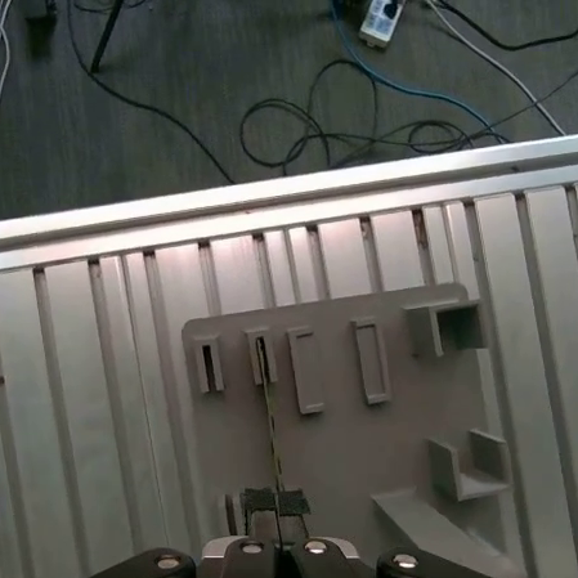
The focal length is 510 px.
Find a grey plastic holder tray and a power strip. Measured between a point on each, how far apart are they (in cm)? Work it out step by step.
Grey plastic holder tray: pixel (373, 376), depth ~ 35.4 cm
Power strip: pixel (381, 25), depth ~ 122.6 cm
Gap in the image plane ~ 78.9 cm
Depth gap = 122.6 - 35.4 = 87.2 cm
Straight-line distance = sqrt(gap in the image plane**2 + depth gap**2) = sqrt(78.9**2 + 87.2**2) = 117.6 cm
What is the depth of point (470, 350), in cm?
36.7
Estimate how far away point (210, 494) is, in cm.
35.8
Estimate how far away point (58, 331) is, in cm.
36.4
